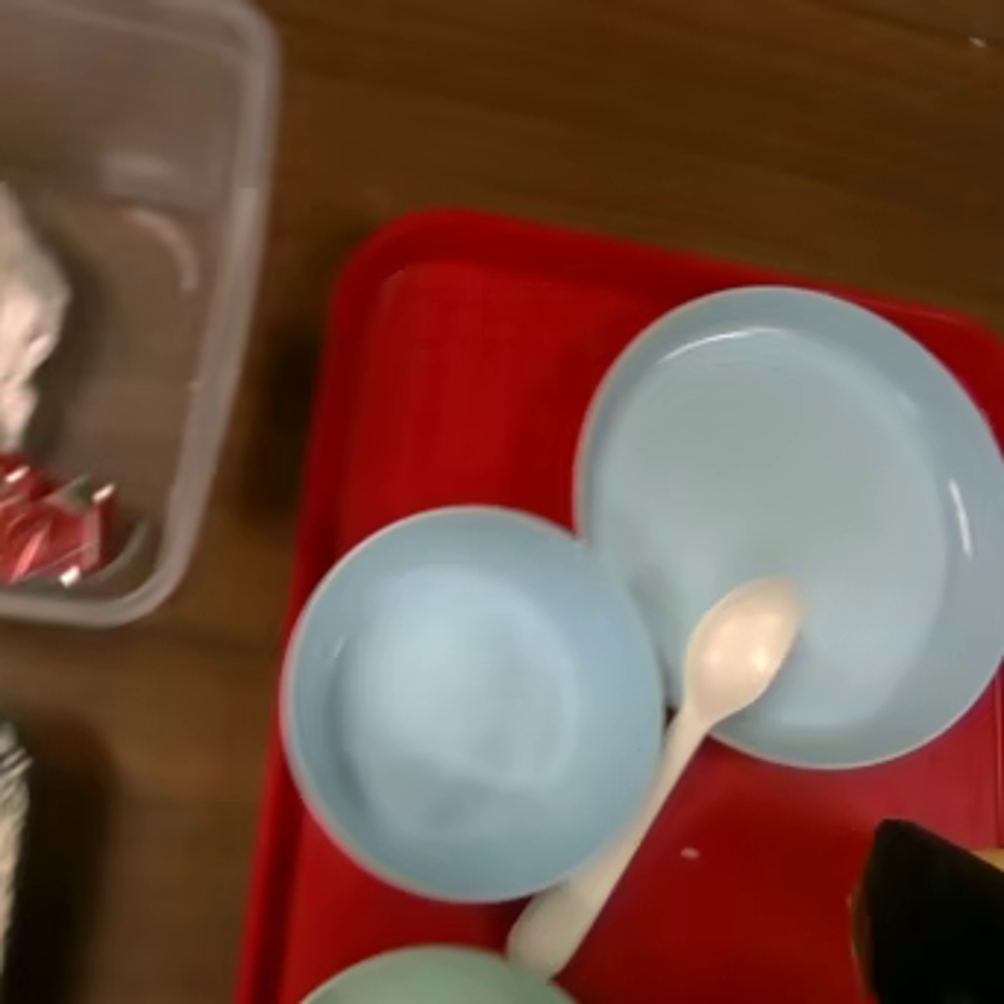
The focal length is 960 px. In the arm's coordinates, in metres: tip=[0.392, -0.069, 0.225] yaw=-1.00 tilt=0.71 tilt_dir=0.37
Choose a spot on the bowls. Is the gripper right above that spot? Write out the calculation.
Bowls: at (471, 700)
Spot straight below the gripper: (281, 789)
Gap right in the picture ≈ 0.065 m
Gap up in the picture ≈ 0.031 m
Picture right, in the arm's axes = (cos(yaw), sin(yaw)) = (cos(-1.00), sin(-1.00)) = (0.540, -0.841)
Picture up, in the arm's axes = (-sin(yaw), cos(yaw)) = (0.841, 0.540)
Move = gap right * picture right + gap up * picture up = 0.065 * (0.540, -0.841) + 0.031 * (0.841, 0.540) = (0.061, -0.038) m
Target = tip + move = (0.392, -0.069) + (0.061, -0.038) = (0.453, -0.107) m
Length of the move = sqrt(0.061^2 + (-0.038)^2) = 0.072 m
Lined up (within 0.02 m)? 0.072 >= 0.02, so no
